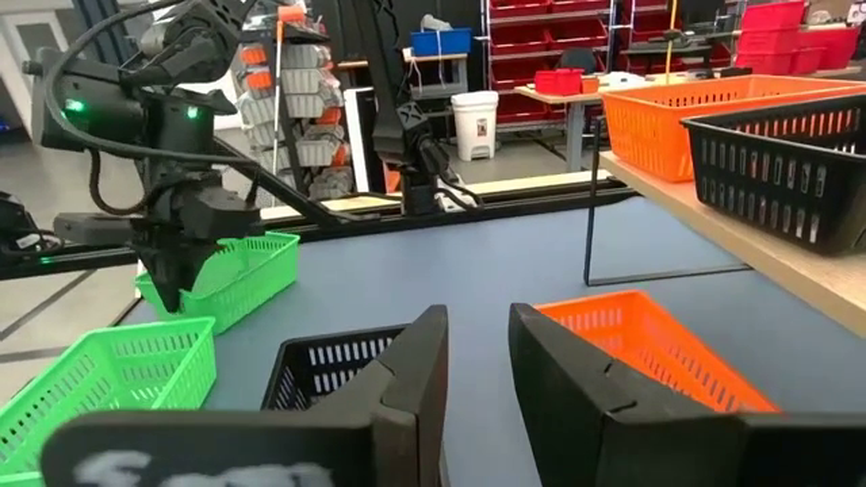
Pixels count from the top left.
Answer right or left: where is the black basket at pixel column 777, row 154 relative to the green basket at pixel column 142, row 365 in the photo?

Right.

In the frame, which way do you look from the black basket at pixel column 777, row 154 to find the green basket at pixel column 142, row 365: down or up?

Down.

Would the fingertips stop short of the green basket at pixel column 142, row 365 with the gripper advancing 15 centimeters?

Yes.

